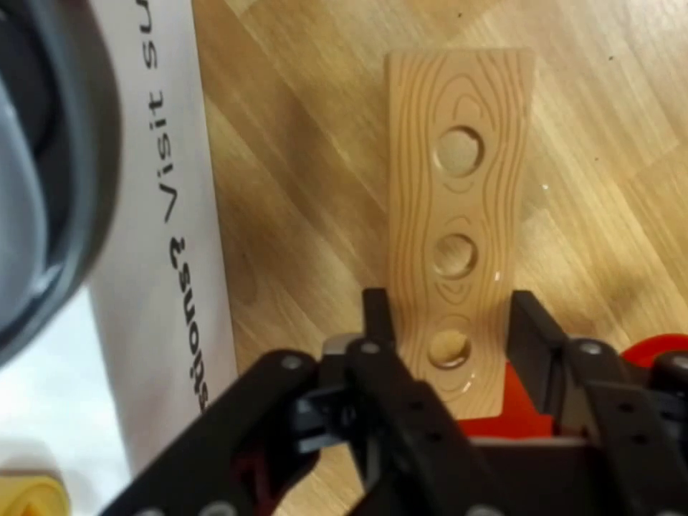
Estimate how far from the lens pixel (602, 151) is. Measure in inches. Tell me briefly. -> Around 7.7 inches.
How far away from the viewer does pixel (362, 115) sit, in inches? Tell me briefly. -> Roughly 7.8 inches from the viewpoint.
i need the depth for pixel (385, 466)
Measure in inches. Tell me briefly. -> It's 3.8 inches away.
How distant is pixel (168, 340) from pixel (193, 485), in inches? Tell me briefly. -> roughly 3.1 inches
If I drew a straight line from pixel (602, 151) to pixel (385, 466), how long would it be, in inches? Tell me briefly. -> roughly 6.1 inches
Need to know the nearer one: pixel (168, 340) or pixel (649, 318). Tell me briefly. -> Pixel (168, 340) is nearer.
